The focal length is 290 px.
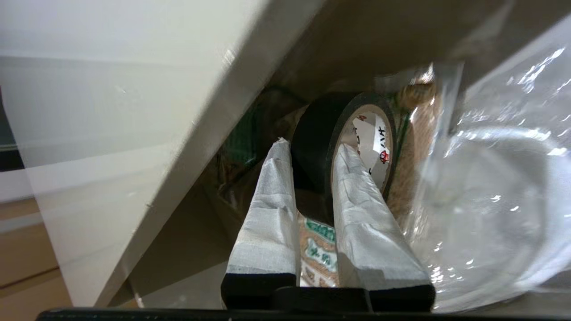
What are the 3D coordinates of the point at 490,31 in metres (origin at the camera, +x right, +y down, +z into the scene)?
(0.155, -0.101, 0.219)

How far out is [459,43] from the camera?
0.23 metres

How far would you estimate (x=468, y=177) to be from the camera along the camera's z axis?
0.24 metres

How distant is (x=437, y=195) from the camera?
0.822 ft

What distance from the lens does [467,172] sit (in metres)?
0.24

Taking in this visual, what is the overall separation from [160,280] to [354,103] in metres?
0.37

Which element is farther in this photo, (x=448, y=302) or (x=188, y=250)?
(x=188, y=250)

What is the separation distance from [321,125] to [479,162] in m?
0.18

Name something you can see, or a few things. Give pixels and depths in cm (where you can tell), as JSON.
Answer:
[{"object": "black tape roll", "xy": [321, 129], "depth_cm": 12.1}, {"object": "snack bag", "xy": [317, 249]}]

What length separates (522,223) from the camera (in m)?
0.21

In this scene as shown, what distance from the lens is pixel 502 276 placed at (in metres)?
0.21

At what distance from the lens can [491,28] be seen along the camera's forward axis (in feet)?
0.71

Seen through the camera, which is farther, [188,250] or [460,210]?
[188,250]

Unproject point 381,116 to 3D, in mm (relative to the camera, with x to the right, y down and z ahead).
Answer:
(53, -27, 162)

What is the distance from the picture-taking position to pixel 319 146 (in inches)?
4.67

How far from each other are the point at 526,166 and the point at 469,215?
5.3cm

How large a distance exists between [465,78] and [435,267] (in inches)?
6.27
